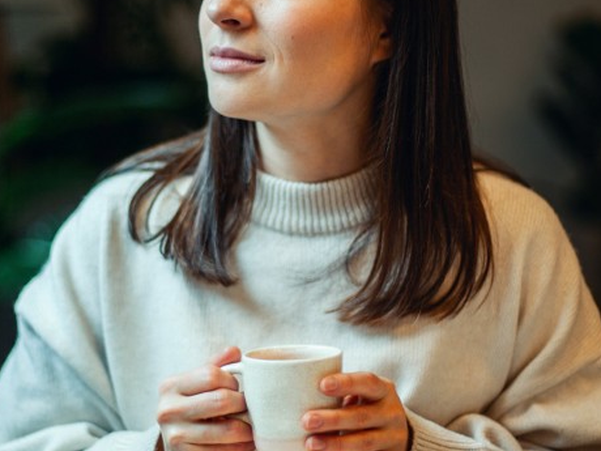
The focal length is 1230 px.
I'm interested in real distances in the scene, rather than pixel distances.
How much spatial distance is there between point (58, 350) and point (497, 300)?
0.47 meters

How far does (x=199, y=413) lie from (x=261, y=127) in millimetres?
433

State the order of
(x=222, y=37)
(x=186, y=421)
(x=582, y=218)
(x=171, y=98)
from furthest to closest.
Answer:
1. (x=582, y=218)
2. (x=171, y=98)
3. (x=222, y=37)
4. (x=186, y=421)

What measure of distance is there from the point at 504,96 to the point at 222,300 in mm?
3762

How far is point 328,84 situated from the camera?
4.16 feet

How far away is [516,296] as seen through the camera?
131 cm

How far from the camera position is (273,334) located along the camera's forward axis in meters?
1.32

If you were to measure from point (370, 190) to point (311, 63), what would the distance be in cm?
17

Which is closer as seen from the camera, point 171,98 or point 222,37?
point 222,37

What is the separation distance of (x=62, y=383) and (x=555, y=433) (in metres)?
0.52

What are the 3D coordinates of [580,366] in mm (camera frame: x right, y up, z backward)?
(291, -147, -1287)

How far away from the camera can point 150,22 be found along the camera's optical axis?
11.8 ft

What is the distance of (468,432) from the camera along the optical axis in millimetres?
1255

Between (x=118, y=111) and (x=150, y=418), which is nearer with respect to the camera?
(x=150, y=418)

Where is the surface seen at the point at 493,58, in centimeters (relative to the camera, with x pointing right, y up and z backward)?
(76, 66, -489)

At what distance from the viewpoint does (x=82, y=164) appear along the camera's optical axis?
9.67 feet

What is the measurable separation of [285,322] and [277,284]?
43 millimetres

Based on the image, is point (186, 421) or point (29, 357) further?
point (29, 357)

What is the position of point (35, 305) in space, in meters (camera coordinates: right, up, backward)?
(-0.29, -0.09, -1.35)

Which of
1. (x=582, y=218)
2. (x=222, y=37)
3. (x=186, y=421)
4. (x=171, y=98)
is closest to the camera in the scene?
(x=186, y=421)

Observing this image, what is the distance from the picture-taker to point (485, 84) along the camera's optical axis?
16.1ft

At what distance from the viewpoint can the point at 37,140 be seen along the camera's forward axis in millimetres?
3394

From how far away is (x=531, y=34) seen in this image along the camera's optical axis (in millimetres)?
4923
